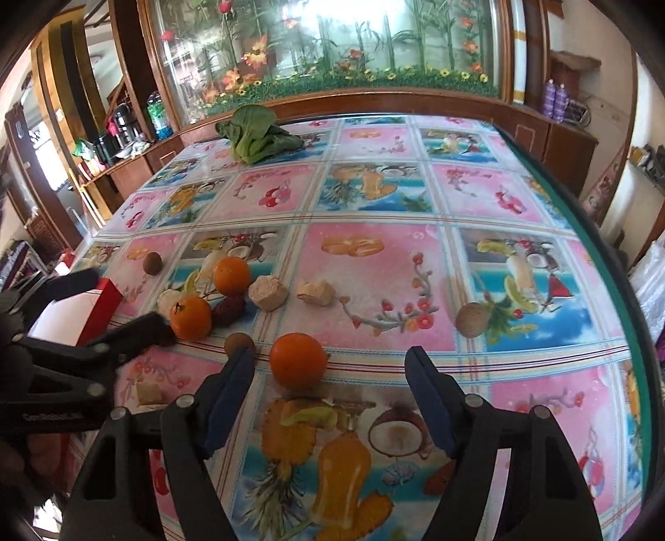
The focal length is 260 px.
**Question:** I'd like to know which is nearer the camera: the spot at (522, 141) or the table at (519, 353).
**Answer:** table at (519, 353)

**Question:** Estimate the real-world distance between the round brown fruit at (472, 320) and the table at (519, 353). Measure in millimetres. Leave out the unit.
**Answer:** 47

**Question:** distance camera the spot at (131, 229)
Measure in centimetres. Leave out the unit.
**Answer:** 33.3

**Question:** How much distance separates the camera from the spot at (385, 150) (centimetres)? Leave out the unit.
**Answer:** 35.3

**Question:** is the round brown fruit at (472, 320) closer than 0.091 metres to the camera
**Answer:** no

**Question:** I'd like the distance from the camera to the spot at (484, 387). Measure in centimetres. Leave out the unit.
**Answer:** 12.7

